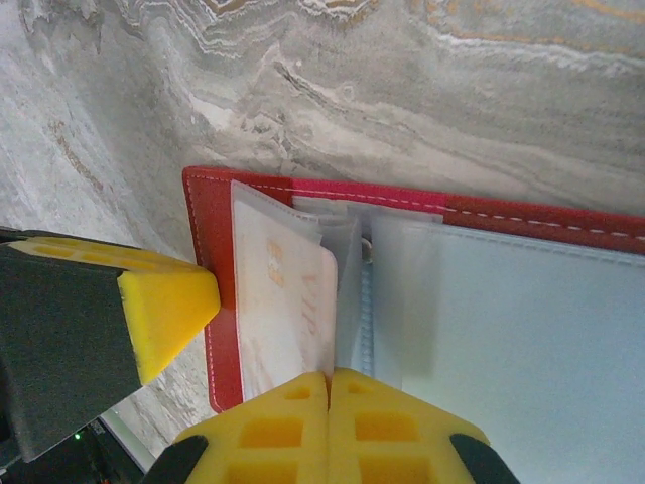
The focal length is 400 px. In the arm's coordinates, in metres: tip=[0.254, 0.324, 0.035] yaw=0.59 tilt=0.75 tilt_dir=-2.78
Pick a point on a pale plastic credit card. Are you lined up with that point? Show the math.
Pale plastic credit card: at (287, 303)
Spot straight below the gripper: (367, 363)
Offset right in the picture ≈ -0.018 m
Offset up in the picture ≈ 0.016 m
Picture right, in the arm's axes = (cos(yaw), sin(yaw)) = (cos(0.59), sin(0.59)) = (0.831, 0.556)
Picture up, in the arm's axes = (-sin(yaw), cos(yaw)) = (-0.556, 0.831)
Move = offset right × picture right + offset up × picture up = -0.018 × (0.831, 0.556) + 0.016 × (-0.556, 0.831) = (-0.024, 0.003) m
New position = tip + move = (0.254, 0.324) + (-0.024, 0.003) = (0.230, 0.327) m
Distance to move = √((-0.024)² + 0.003²) = 0.024 m
Lined up (within 0.02 m)? 0.024 ≥ 0.02, so no
